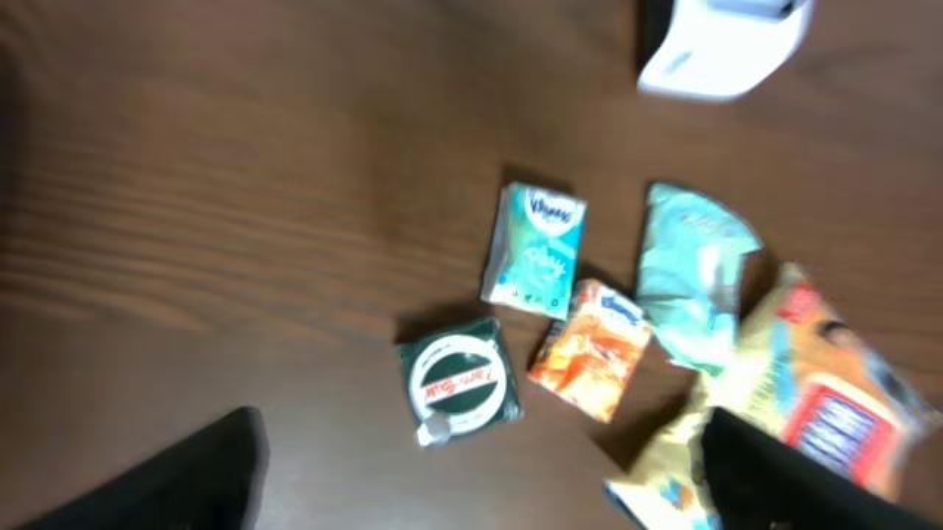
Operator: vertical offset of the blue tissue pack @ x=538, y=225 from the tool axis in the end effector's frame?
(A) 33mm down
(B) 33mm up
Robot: (A) 33mm down
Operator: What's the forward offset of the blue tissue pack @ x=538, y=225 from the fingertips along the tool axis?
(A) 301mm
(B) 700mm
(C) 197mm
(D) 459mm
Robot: (C) 197mm
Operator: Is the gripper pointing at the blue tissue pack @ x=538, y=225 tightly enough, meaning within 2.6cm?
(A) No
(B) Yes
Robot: (A) No
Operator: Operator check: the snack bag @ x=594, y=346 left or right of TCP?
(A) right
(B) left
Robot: (A) right
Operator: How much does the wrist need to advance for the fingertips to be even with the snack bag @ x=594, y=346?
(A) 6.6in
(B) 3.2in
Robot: (A) 6.6in
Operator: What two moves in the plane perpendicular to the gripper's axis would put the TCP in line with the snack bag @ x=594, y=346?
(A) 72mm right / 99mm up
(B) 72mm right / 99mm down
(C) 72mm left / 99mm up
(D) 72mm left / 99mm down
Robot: (B) 72mm right / 99mm down
